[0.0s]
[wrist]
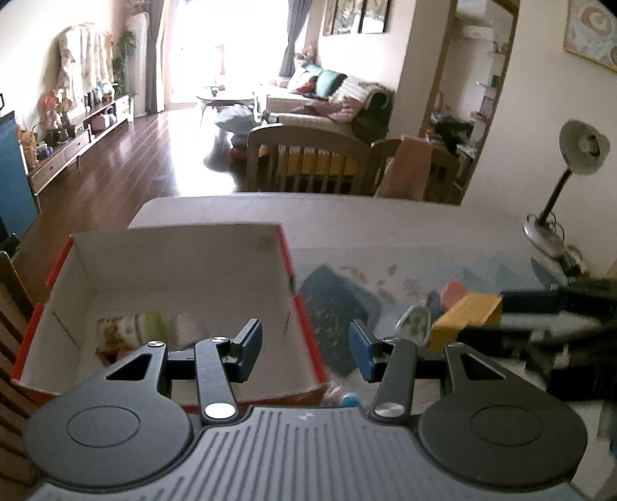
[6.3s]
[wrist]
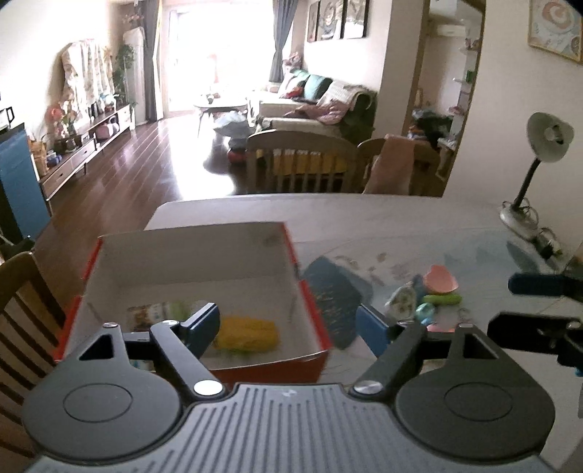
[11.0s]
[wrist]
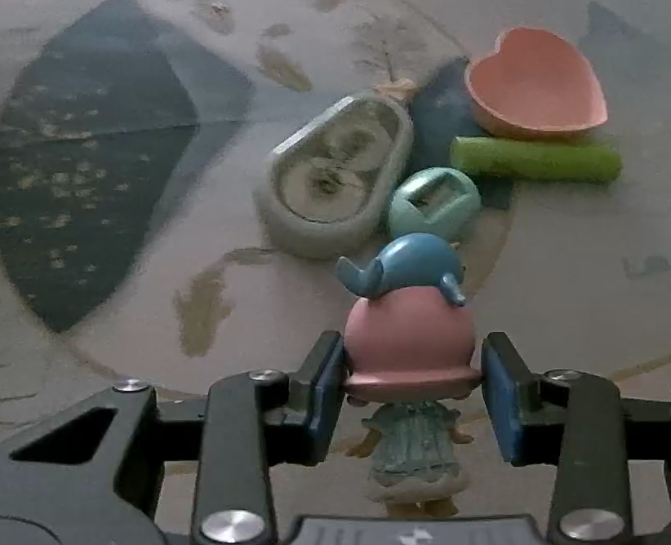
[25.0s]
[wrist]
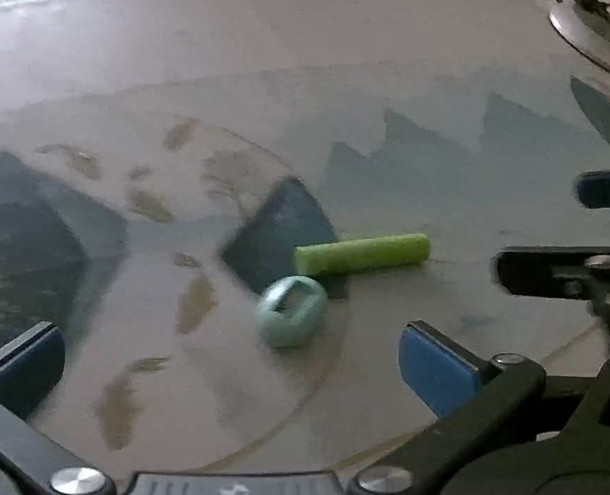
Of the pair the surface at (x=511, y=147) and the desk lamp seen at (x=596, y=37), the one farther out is the desk lamp seen at (x=596, y=37).
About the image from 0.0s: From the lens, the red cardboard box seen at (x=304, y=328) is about 9.6 inches away.
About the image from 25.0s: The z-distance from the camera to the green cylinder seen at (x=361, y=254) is 11.6 inches.
